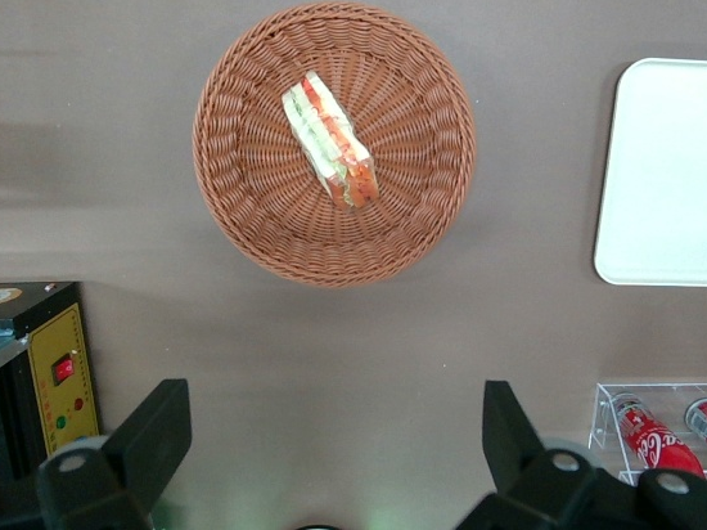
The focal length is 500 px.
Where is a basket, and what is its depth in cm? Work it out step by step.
Location: (395, 82)
Edge pixels: (333, 3), (333, 286)
Apparent size = 286 - 3 = 283 px
Real size ~ 29.1 cm
Distance = focal length * real size / apparent size = 500 * 29.1 / 283 = 51.4 cm
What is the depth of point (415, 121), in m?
0.56
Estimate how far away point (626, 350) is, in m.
0.64
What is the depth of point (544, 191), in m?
0.59
